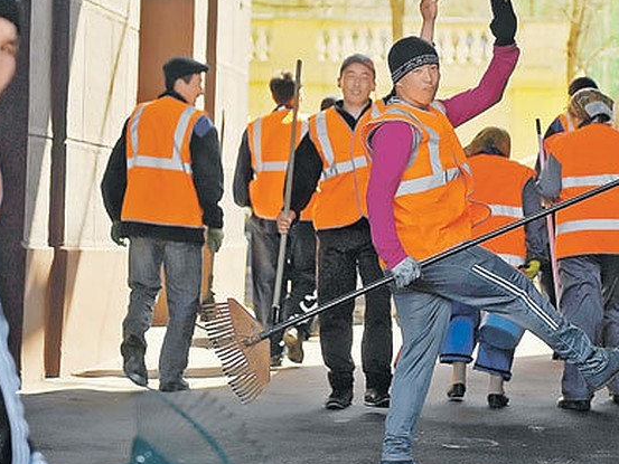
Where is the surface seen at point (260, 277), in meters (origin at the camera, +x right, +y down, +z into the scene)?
(-0.34, 0.32, 12.59)

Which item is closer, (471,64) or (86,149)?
(86,149)

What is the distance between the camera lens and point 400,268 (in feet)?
22.5

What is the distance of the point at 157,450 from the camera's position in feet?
9.68

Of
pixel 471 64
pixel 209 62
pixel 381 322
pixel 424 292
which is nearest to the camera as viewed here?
pixel 424 292

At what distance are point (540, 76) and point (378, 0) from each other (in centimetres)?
735

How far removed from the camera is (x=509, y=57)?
7.75 meters

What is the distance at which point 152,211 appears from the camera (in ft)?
33.9

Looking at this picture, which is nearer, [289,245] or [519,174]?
[519,174]

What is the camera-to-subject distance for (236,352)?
799cm

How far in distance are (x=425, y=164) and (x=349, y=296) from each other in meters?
0.74

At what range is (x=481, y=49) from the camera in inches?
1306

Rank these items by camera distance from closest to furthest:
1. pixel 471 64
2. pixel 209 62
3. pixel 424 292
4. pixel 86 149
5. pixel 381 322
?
pixel 424 292, pixel 381 322, pixel 86 149, pixel 209 62, pixel 471 64

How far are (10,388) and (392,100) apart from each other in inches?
191

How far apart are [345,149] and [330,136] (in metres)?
0.15

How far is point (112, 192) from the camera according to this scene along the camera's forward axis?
34.4 feet

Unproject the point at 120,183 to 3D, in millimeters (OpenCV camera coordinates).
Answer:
(-1082, -276, 10474)

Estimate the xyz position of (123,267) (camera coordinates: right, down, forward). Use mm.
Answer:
(-1259, 242, 12426)

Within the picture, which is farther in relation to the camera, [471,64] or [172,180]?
[471,64]

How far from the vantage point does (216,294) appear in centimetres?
1544

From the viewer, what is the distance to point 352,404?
10.0 m

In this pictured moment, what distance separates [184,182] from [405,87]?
3.31m

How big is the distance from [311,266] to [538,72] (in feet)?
67.6
